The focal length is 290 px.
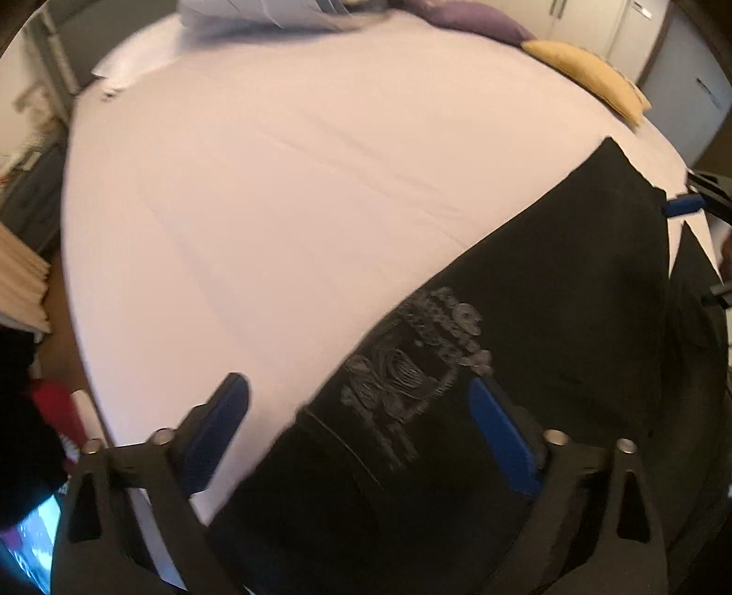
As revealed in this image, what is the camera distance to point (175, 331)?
21.7cm

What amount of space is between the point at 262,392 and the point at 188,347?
0.259 feet

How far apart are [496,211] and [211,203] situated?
0.31 meters

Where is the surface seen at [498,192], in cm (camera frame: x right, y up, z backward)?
(15.3, 12.0, -29.4)

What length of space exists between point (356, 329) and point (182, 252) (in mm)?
192

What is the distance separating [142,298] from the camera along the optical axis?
226mm

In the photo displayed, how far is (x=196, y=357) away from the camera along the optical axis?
210 mm

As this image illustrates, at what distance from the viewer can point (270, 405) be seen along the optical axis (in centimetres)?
20.3

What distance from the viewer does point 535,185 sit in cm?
30.6

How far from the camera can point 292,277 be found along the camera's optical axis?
248mm

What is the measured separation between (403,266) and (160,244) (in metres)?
0.26

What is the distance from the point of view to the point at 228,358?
0.699ft

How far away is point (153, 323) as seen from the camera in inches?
8.57

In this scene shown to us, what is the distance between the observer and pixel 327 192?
286 millimetres

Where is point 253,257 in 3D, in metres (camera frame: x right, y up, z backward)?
(-0.104, 0.037, -0.252)

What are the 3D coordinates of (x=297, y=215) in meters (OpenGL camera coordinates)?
(-0.067, 0.081, -0.273)

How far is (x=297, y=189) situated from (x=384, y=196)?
0.300 ft

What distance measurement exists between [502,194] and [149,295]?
15.48 inches
